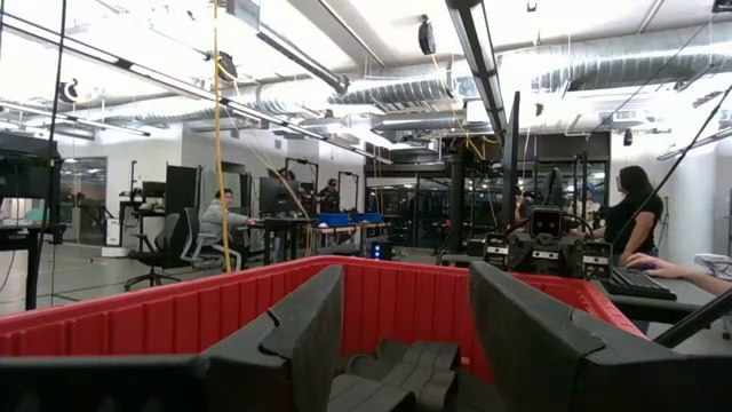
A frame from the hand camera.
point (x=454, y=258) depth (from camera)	49.8 inches.
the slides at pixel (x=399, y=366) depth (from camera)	18.2 inches.
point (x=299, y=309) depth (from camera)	2.9 inches.
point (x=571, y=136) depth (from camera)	208.4 inches.
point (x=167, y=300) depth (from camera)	14.5 inches.
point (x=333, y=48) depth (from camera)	158.8 inches.
